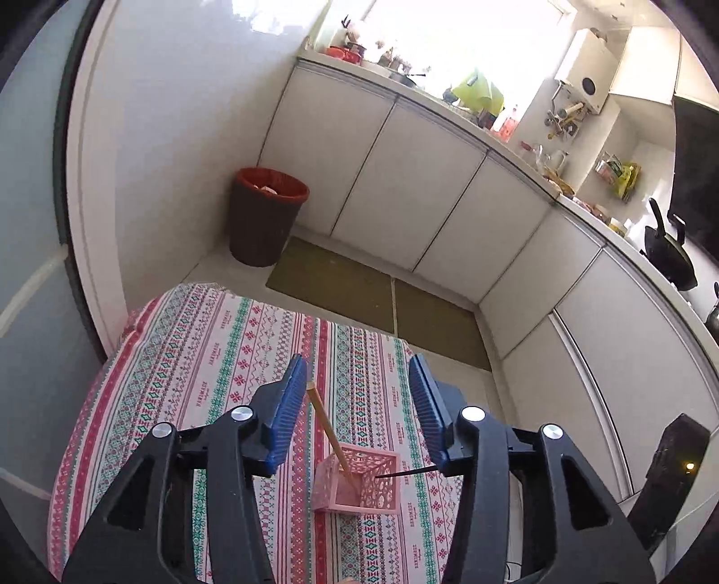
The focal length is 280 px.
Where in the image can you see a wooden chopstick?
[324,426]

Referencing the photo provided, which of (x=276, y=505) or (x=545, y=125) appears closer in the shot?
(x=276, y=505)

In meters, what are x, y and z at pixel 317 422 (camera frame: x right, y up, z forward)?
(-0.061, -0.189, 0.371)

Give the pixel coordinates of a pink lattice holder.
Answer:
[359, 480]

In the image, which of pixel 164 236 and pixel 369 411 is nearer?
pixel 369 411

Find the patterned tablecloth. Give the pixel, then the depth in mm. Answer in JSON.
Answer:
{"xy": [215, 359], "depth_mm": 369}

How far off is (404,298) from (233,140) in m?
0.928

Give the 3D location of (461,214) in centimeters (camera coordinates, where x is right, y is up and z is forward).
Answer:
(41.8, 32.4, 105.5)

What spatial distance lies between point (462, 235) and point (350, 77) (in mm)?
779

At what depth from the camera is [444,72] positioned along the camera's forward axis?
1.130m

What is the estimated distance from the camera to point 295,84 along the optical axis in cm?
78.1

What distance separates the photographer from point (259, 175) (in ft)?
2.973

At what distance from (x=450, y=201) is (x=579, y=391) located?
84.7 cm

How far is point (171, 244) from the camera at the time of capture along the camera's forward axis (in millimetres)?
596

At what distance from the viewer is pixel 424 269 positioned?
124.1cm

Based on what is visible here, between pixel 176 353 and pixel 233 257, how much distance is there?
66.8 cm

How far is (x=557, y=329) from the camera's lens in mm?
787

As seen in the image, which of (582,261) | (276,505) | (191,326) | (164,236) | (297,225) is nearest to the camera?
(276,505)

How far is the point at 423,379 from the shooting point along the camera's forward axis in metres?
0.101

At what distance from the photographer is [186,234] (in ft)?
2.174
